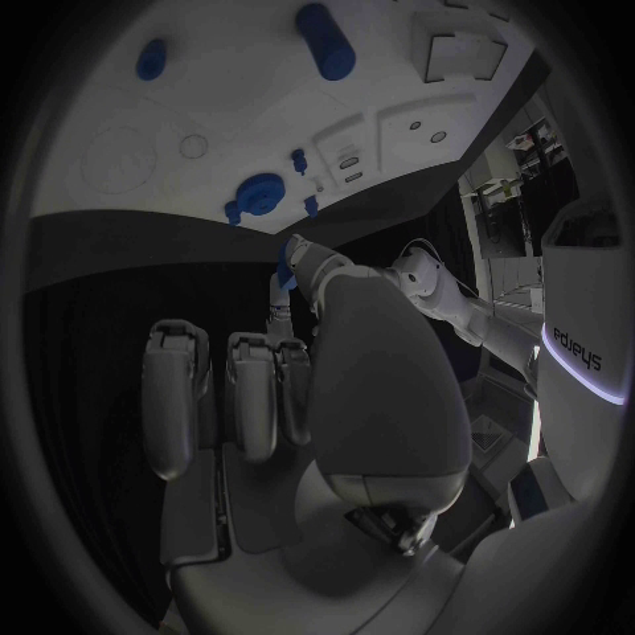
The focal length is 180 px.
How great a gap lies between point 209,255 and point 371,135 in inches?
13.22

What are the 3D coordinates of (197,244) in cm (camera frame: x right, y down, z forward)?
(-19.7, -10.0, 25.4)

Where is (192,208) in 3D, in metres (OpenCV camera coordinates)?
(-0.142, -0.102, 0.164)

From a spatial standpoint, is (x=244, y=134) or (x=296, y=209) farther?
(x=296, y=209)

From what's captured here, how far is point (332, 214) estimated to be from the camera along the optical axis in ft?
1.207

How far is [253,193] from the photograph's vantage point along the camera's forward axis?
17.6 cm

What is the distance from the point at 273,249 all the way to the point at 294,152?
32.8 cm

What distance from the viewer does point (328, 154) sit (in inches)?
6.27

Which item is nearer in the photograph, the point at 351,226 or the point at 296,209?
the point at 296,209

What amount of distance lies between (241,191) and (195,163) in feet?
0.210

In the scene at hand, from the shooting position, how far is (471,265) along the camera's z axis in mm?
1010

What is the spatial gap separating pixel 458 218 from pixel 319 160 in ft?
4.782

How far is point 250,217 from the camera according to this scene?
0.251 m

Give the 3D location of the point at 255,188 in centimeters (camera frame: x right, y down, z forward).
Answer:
(-6.3, -11.4, 17.0)

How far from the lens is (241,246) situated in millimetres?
357

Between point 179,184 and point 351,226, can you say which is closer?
point 179,184

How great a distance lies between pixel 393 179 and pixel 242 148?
26.1cm

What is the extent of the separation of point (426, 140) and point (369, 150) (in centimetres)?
7.6

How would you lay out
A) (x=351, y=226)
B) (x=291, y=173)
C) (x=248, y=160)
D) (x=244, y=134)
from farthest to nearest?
(x=351, y=226)
(x=291, y=173)
(x=248, y=160)
(x=244, y=134)

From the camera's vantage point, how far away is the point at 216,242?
0.930 ft

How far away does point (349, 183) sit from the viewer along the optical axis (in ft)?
0.768

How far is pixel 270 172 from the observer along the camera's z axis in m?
0.170

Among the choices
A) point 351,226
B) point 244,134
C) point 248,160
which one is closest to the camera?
point 244,134
